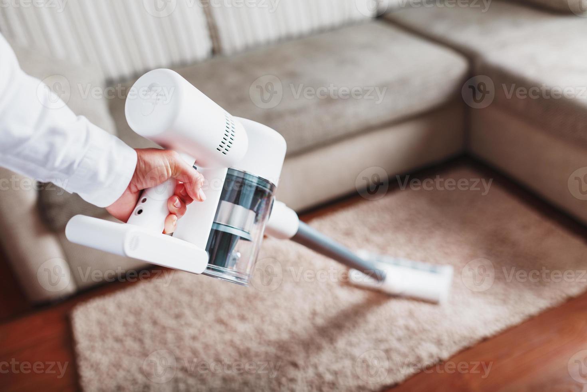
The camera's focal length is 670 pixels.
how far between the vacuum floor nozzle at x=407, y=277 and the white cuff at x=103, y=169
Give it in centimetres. 84.9 cm.
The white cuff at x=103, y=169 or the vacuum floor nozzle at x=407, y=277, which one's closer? The white cuff.
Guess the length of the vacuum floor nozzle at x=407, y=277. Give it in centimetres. 24.0 cm.
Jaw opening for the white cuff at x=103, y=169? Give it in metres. 0.106 m.
